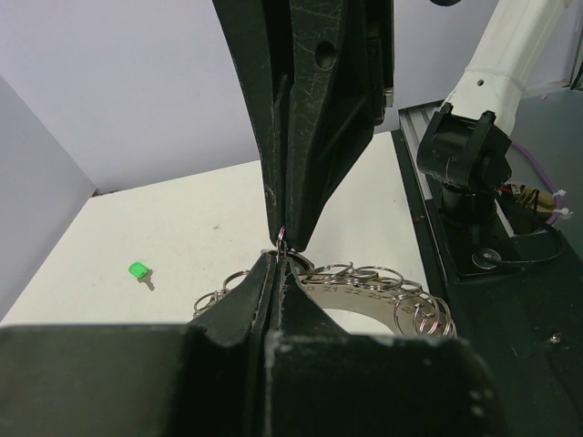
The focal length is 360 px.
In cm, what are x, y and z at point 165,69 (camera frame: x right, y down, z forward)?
(-23.4, -28.9, 67.1)

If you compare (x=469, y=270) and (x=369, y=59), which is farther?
(x=469, y=270)

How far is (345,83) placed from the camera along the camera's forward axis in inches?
6.20

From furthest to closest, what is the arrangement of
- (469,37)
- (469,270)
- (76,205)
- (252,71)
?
(76,205), (469,37), (469,270), (252,71)

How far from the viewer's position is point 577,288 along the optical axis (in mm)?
367

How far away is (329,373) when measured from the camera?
0.031m

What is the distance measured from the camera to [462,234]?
17.66 inches

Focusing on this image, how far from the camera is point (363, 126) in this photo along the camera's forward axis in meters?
0.180

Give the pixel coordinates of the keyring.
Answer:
[373, 284]

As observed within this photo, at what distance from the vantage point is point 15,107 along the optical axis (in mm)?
715

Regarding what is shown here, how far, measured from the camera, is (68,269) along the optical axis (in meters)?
0.664

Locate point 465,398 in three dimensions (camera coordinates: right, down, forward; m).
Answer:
(0.015, 0.015, 0.030)

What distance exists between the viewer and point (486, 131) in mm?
349

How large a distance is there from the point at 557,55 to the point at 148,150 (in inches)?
31.62

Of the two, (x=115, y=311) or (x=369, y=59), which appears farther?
(x=115, y=311)

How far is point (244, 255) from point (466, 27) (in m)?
0.523

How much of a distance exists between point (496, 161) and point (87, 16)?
2.236ft

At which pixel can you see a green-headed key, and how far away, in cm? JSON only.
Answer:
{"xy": [138, 270], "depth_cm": 59.3}

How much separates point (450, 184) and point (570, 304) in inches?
6.63
